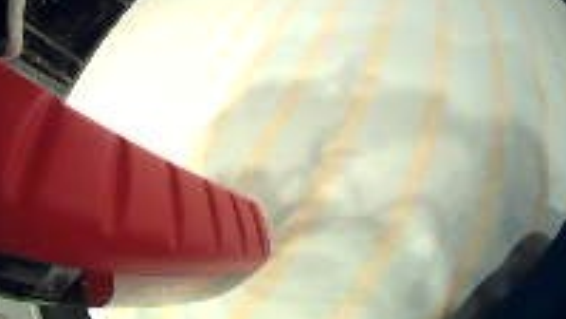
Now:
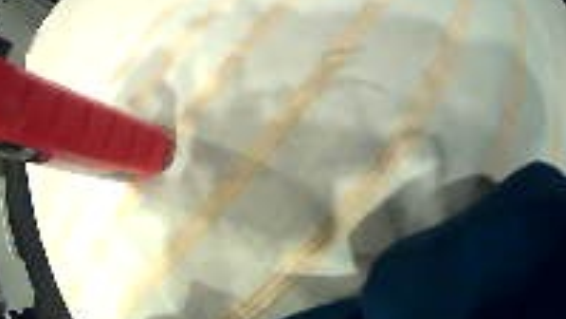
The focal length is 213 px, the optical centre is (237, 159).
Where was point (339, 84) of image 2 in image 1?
[424, 199]
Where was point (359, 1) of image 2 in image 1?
[418, 102]
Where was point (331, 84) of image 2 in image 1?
[417, 200]
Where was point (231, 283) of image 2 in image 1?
out of view
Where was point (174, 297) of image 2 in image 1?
out of view
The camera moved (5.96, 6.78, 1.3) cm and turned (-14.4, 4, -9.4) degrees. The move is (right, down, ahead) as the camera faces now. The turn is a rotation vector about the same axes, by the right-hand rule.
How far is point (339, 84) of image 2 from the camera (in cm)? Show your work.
Match in image 1: (424, 199)
Lens distortion: too large to triangulate
Estimated depth ≈ 12.9 cm
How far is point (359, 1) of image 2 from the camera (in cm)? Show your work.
Match in image 1: (418, 102)
Lens distortion: too large to triangulate
Estimated depth ≈ 13.4 cm
